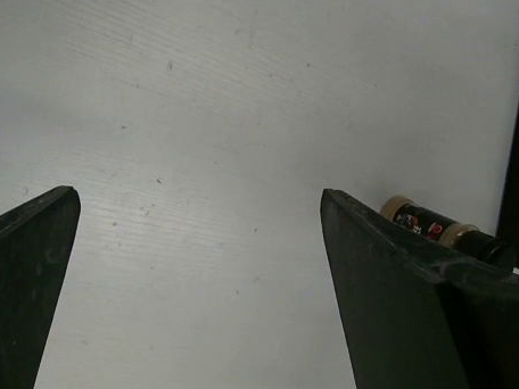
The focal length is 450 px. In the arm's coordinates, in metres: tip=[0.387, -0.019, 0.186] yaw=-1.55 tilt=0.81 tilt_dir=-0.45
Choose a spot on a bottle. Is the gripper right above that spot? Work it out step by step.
Bottle: pixel (431, 225)
Spot straight below the gripper: (101, 132)
Error right in the picture ≈ 0.254 m
Error up in the picture ≈ -0.086 m
Picture right, in the arm's axes = (cos(yaw), sin(yaw)) = (cos(-1.55), sin(-1.55)) = (0.021, -1.000)
Picture up, in the arm's axes = (-sin(yaw), cos(yaw)) = (1.000, 0.021)
Move = error right × picture right + error up × picture up = 0.254 × (0.021, -1.000) + (-0.086) × (1.000, 0.021) = (-0.081, -0.256) m
Target = tip + move = (0.387, -0.019) + (-0.081, -0.256) = (0.306, -0.275) m
Length of the move = √((-0.081)² + (-0.256)²) = 0.269 m
Lined up (within 0.02 m)? 0.269 ≥ 0.02, so no
